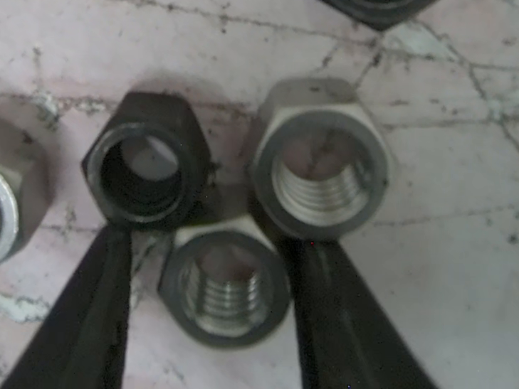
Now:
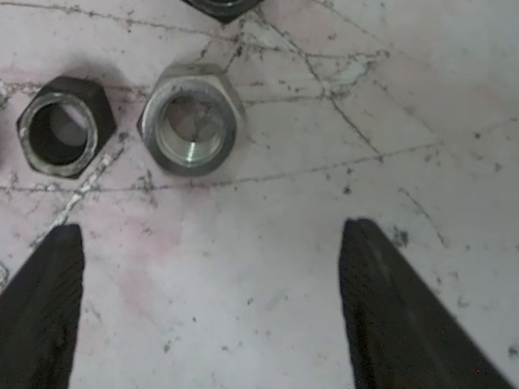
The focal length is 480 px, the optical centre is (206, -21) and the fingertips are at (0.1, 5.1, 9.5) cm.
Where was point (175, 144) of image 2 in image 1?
[293, 187]
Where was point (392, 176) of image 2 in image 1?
out of view
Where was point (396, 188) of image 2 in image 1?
out of view
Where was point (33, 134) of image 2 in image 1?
[105, 177]
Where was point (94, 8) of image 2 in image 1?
out of view
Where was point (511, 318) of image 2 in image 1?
out of view
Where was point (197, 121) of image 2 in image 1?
[314, 149]
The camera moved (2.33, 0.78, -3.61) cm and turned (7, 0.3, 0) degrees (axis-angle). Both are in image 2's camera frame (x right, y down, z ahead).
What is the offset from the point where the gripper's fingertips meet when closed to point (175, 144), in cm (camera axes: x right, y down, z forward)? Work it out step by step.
Match in image 1: (293, 187)
Lens distortion: small
With the camera's turn undone = (293, 187) rotated by (-7, -0.3, 0) degrees = (296, 261)
Shift in x = 296 - 175 = 121 px
Pixels from centre = 296 - 206 = 90 px
Depth = (focal length * move right - pixels from centre * move ahead) / shift = (480 * 2.33 - 90 * (-3.61)) / 121 = (1118.4 - (-324.9)) / 121 = 1443.3 / 121 = 11.9 cm
Right of the camera: about -0.8 cm
Down from the camera: about 3.8 cm
From the fingertips = (right, down, depth) - fingertips = (-0.8, 3.8, 11.9) - (0.1, 5.1, 9.5) = (-0.9, -1.3, 2.4) cm
Between the fingers? no
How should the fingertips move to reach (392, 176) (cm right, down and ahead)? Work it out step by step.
Match in image 1: out of view, so can't triangulate
Depth by eye: about 12.2 cm
Right of the camera: about 4.7 cm
Down from the camera: about 4.7 cm
From the fingertips = (right, down, depth) - fingertips = (4.7, 4.7, 12.2) - (0.1, 5.1, 9.5) = (4.6, -0.4, 2.7) cm
Between the fingers? no
